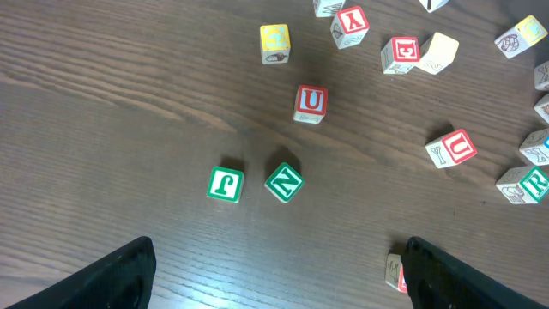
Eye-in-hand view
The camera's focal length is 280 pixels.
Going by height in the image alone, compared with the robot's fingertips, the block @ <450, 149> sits higher.
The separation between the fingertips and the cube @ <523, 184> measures 32.1cm.
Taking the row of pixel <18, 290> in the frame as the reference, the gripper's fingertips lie above it.
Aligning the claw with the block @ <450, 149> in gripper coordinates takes 18.2cm to the right and 5.0cm down.
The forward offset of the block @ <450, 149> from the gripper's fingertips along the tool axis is 19.1cm.
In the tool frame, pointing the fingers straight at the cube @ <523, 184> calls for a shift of 25.7cm to the right and 8.2cm down.
